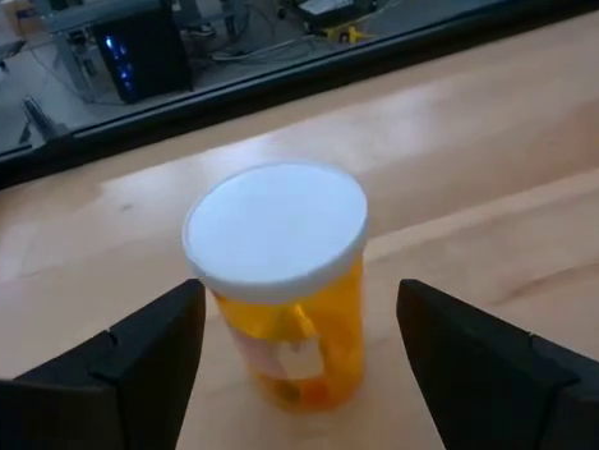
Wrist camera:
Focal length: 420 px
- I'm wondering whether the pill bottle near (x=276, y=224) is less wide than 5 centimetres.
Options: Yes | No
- Yes
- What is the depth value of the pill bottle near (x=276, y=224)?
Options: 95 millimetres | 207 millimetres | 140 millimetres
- 95 millimetres
